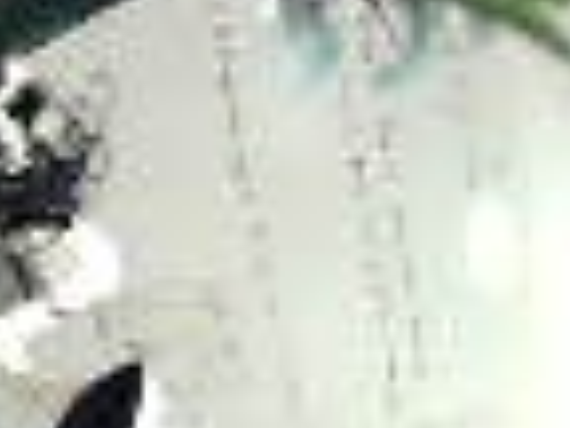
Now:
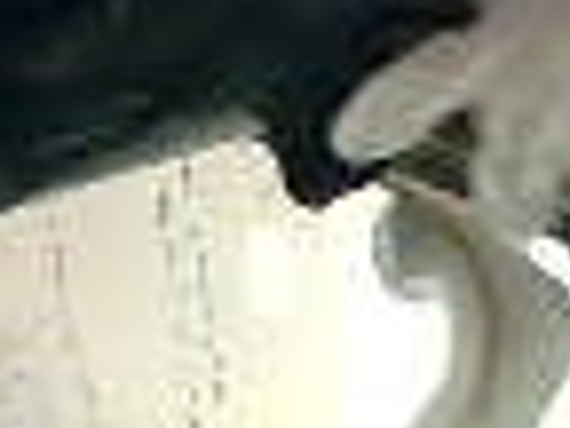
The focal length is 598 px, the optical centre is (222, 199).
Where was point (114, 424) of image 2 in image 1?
[316, 396]
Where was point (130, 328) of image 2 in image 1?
[334, 302]
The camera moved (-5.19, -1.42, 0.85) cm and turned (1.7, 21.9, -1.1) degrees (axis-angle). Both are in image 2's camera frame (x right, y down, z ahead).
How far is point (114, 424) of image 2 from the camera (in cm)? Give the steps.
In image 1: (316, 396)
Lens distortion: too large to triangulate
Depth ≈ 110.9 cm
